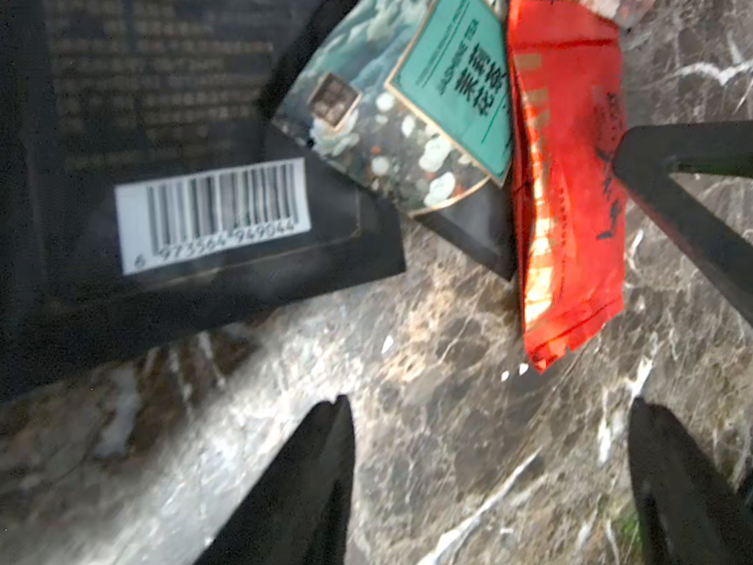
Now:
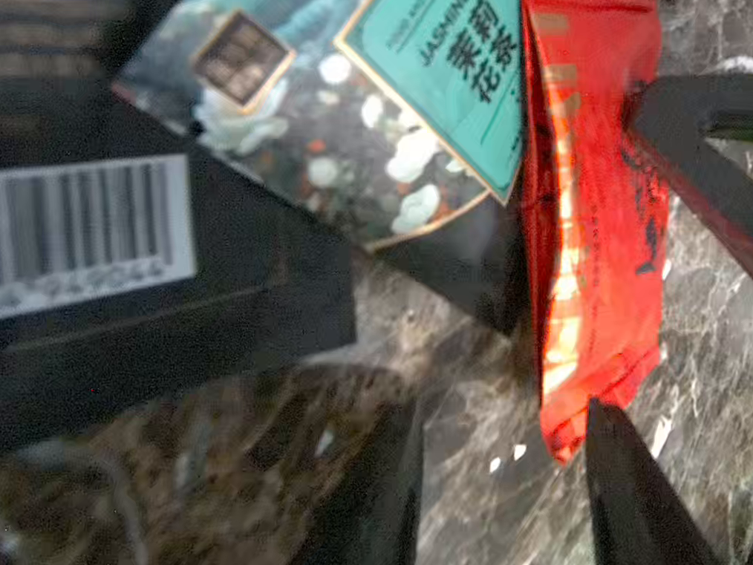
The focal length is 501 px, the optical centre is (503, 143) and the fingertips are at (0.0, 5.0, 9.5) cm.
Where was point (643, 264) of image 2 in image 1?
[603, 232]
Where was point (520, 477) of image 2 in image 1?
[525, 388]
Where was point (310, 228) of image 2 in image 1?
[374, 201]
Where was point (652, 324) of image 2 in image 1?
[615, 278]
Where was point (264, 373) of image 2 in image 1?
[351, 293]
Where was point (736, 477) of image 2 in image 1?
[719, 417]
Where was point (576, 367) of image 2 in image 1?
[550, 304]
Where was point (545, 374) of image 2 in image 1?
[526, 308]
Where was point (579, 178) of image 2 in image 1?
[549, 169]
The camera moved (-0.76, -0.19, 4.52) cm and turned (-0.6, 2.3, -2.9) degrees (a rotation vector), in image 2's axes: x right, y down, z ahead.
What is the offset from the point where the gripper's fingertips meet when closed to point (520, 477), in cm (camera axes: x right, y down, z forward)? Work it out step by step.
In image 1: (525, 388)
Lens distortion: small
Without the rotation = (525, 388) rotated by (0.6, -2.3, 2.9) degrees = (493, 382)
Shift in y = 382 - 477 = -95 px
Pixels from centre = 382 - 143 = 239 px
Depth = (focal length * move down - pixels from centre * move ahead) / shift = (501 * (-0.19) - 239 * 4.52) / (-95) = (-95.19 - 1080.28) / (-95) = -1175.47 / (-95) = 12.4 cm
Right of the camera: about 0.5 cm
Down from the camera: about 7.8 cm
Offset = (right, down, depth) - fingertips = (0.5, 7.8, 12.4) - (0.0, 5.0, 9.5) = (0.5, 2.8, 2.9) cm
Between the fingers? no
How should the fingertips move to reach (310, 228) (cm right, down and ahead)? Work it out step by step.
In image 1: (374, 201)
Lens distortion: small
Without the rotation = (374, 201) rotated by (0.6, -2.3, 2.9) degrees = (350, 189)
Shift in x = 350 - 310 = 40 px
Pixels from centre = 350 - 503 = -153 px
Depth = (focal length * move right - pixels from centre * move ahead) / shift = (501 * (-0.76) - (-153) * 4.52) / 40 = (-380.76 - (-691.56)) / 40 = 310.8 / 40 = 7.8 cm
Right of the camera = (x - centre x) * depth / focal length = (310 - 503) * 7.8 / 501 = -3.0 cm
Down from the camera = (y - centre y) * depth / focal length = (228 - 143) * 7.8 / 501 = 1.3 cm
Offset = (right, down, depth) - fingertips = (-3.0, 1.3, 7.8) - (0.0, 5.0, 9.5) = (-3.0, -3.7, -1.7) cm
Between the fingers? no
